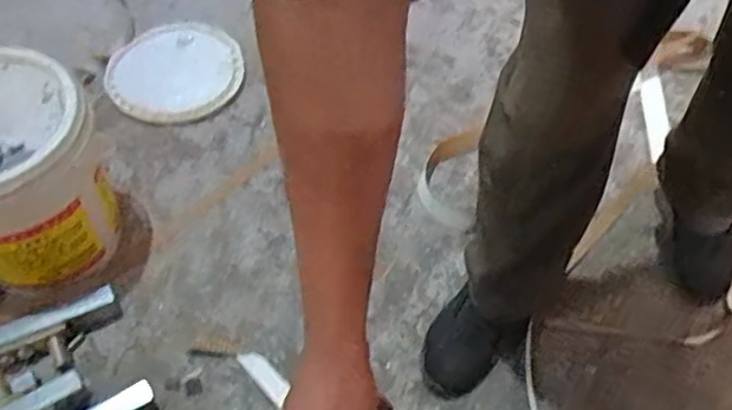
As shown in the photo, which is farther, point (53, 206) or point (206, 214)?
point (206, 214)

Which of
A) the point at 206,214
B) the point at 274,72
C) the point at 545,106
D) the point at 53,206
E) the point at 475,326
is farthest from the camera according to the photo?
the point at 206,214

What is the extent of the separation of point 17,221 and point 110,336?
9.45 inches

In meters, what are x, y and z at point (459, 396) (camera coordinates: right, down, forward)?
(0.142, 0.292, 1.012)

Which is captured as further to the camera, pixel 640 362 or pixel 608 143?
pixel 640 362

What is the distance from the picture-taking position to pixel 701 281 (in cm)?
113.9

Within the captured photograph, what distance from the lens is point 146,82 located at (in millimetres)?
1397

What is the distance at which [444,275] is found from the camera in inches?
44.48

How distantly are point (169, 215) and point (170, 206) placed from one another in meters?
0.022

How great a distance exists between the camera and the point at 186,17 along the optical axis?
1.529 metres

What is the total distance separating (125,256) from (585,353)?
0.796 m

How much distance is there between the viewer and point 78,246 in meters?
1.046

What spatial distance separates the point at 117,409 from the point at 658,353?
2.715 ft

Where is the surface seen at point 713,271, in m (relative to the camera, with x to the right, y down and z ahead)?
(0.591, 0.113, 1.148)

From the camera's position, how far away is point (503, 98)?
728 millimetres

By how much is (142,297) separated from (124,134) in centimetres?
37.7

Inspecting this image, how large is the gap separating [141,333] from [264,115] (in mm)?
512

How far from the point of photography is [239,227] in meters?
1.196

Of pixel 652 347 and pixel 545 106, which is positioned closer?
pixel 545 106

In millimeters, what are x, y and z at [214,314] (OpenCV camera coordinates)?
(-246, 179, 1079)

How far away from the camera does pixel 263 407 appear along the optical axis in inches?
38.72

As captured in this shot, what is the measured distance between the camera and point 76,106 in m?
0.954

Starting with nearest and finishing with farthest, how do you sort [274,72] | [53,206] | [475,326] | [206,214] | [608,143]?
[274,72] → [608,143] → [53,206] → [475,326] → [206,214]
